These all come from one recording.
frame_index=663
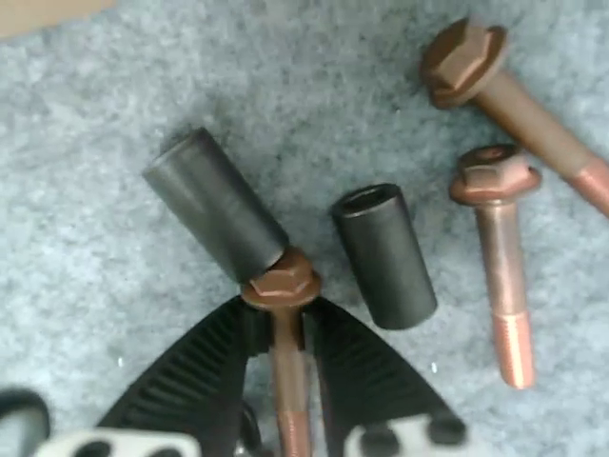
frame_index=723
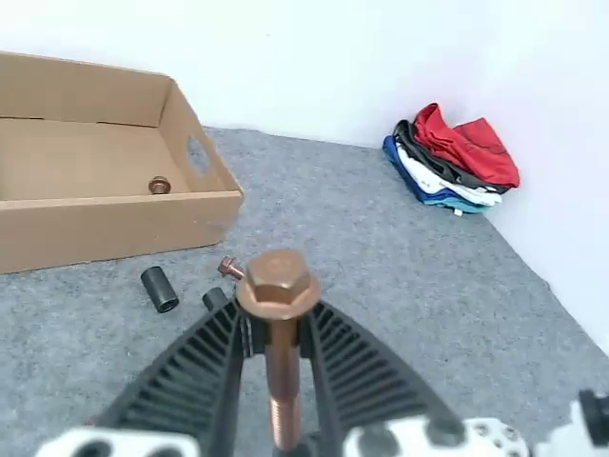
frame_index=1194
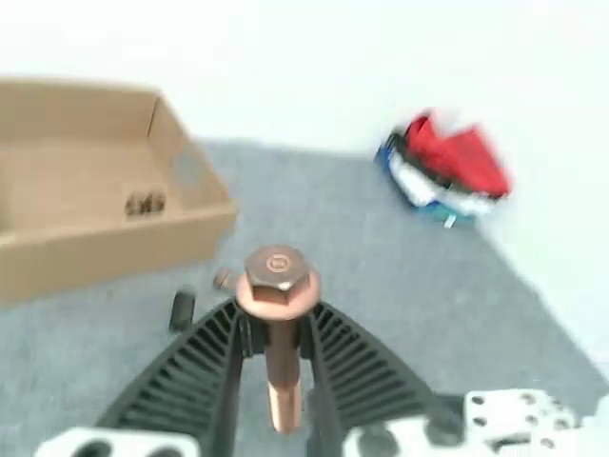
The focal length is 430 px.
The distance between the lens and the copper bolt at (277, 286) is 0.110 m.
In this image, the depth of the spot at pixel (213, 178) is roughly 0.422 m.
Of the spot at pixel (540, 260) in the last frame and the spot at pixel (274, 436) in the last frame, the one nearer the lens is the spot at pixel (274, 436) in the last frame.
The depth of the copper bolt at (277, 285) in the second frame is 0.099 m.
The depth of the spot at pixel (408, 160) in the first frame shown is 0.112 m.
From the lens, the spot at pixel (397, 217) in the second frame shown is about 0.613 m away.
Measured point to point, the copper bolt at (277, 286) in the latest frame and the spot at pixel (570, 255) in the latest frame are 0.684 m apart.
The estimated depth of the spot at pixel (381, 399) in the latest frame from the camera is 0.087 m.
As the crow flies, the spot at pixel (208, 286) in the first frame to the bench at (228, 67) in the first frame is 0.057 m.
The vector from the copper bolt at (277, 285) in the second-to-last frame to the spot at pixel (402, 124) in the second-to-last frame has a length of 0.686 m.
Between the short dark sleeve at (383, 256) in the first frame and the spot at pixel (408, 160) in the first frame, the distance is 0.027 m.
